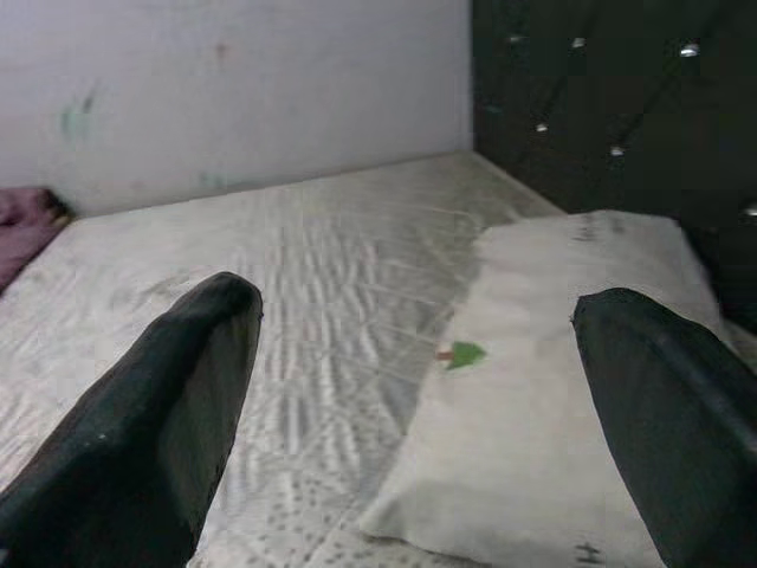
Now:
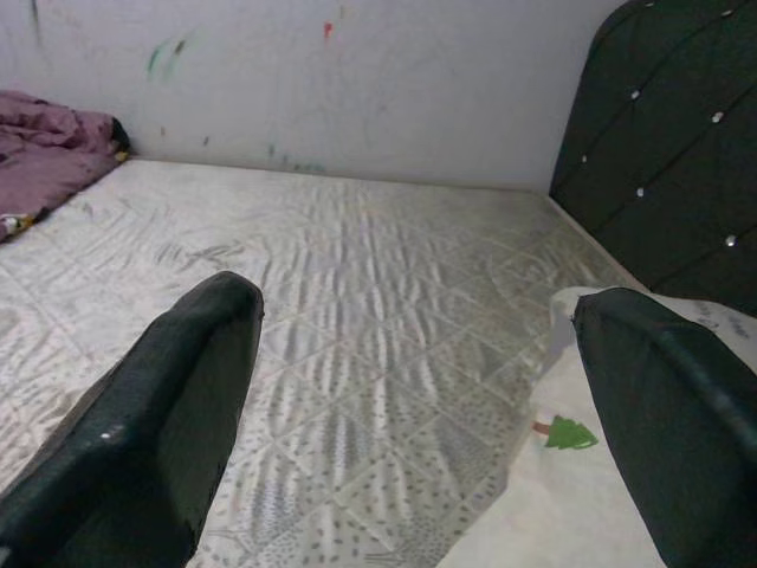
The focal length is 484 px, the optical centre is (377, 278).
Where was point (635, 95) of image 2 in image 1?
[513, 38]
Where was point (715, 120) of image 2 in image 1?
[576, 45]
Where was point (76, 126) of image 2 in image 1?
[11, 203]
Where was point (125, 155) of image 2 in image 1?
[66, 219]
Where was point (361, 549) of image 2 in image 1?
[318, 499]
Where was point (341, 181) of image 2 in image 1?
[275, 189]
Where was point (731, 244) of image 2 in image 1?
[618, 153]
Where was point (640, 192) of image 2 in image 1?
[541, 127]
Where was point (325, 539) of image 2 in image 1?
[287, 499]
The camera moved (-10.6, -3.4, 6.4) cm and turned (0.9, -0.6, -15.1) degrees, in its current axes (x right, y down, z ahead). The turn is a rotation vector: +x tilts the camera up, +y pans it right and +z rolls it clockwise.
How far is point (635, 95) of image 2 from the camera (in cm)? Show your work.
Match in image 1: (513, 38)
Lens distortion: small
Corrected for the turn = (513, 38) rotated by (-0.9, 0.6, 15.1) degrees = (574, 91)
Disparity in x = 574 - 635 = -61 px
Pixels from centre = 574 - 377 = 197 px
Depth = (focal length · move right - pixels from centre · move ahead) / disparity = (484 · (-10.6) - 197 · 6.4) / (-61) = (-5130.4 - 1260.8) / (-61) = -6391.2 / (-61) = 104.8 cm
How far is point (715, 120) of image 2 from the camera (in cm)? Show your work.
Match in image 1: (576, 45)
Lens distortion: small
Corrected for the turn = (576, 45) rotated by (-0.9, 0.6, 15.1) degrees = (633, 113)
Disparity in x = 633 - 715 = -82 px
Pixels from centre = 633 - 377 = 256 px
Depth = (focal length · move right - pixels from centre · move ahead) / disparity = (484 · (-10.6) - 256 · 6.4) / (-82) = (-5130.4 - 1638.4) / (-82) = -6768.8 / (-82) = 82.5 cm
